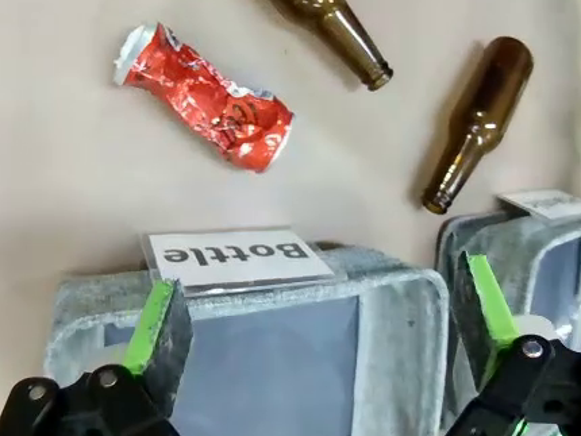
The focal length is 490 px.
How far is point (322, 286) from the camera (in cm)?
29.3
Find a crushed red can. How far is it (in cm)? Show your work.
Location: (243, 122)
Edge pixels: (124, 43), (282, 148)
Size in pixels = sqrt((282 - 124)^2 + (148 - 43)^2) = 190 px
Actual size ≈ 12.6 cm
Depth = focal length * actual size / size in pixels = 490 * 12.6 / 190 = 32.5 cm
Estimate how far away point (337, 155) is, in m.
0.40
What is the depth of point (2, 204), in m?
0.31
